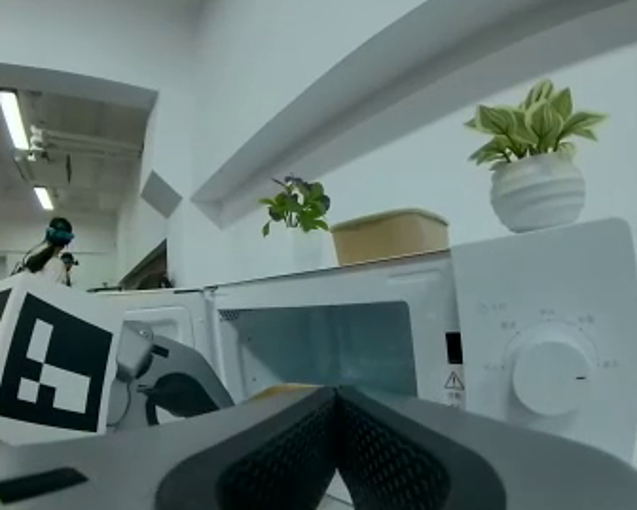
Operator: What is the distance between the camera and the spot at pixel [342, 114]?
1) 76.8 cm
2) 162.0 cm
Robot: 1) 76.8 cm
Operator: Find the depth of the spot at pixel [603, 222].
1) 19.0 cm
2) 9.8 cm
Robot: 2) 9.8 cm
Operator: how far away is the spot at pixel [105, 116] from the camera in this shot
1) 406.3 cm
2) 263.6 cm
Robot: 2) 263.6 cm
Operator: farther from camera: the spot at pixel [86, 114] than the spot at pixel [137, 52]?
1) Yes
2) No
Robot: 1) Yes
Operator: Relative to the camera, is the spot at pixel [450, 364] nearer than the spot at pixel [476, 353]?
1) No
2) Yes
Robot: 1) No
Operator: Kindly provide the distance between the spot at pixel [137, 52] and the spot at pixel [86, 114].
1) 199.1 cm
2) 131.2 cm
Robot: 1) 199.1 cm
